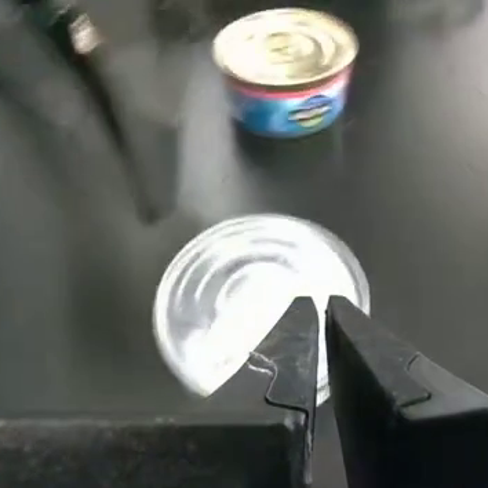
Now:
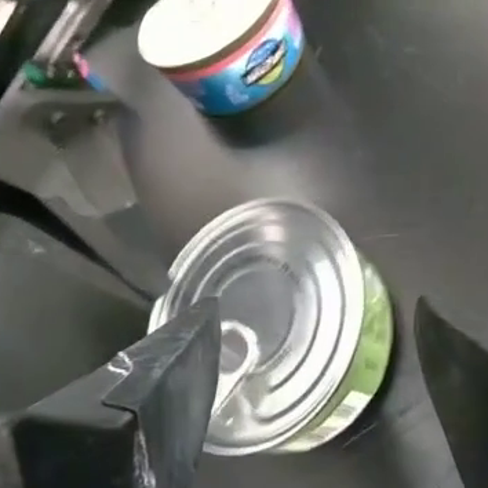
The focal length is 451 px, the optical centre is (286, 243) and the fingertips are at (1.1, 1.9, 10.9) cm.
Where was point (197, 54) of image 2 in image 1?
[264, 79]
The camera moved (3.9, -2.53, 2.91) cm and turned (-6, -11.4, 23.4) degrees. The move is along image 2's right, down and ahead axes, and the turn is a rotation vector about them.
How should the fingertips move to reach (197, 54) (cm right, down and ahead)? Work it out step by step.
In image 1: (264, 79)
Lens distortion: small
Corrected for the turn = (264, 79) rotated by (6, 11.4, -23.4) degrees = (277, 30)
Parallax in x = 277 − 197 = 80 px
Pixels from centre = 277 − 286 = -9 px
Depth = (focal length × move right − pixels from centre × move ahead) / parallax = (451 × 3.9 − (-9) × 2.91) / 80 = (1758.9 − (-26.19)) / 80 = 1785.09 / 80 = 22.3 cm
Right of the camera = (x − centre x) × depth / focal length = (197 − 286) × 22.3 / 451 = -4.4 cm
Down from the camera = (y − centre y) × depth / focal length = (54 − 243) × 22.3 / 451 = -9.3 cm
Offset = (right, down, depth) − fingertips = (-4.4, -9.3, 22.3) − (1.1, 1.9, 10.9) = (-5.5, -11.2, 11.4) cm
Between the fingers? no
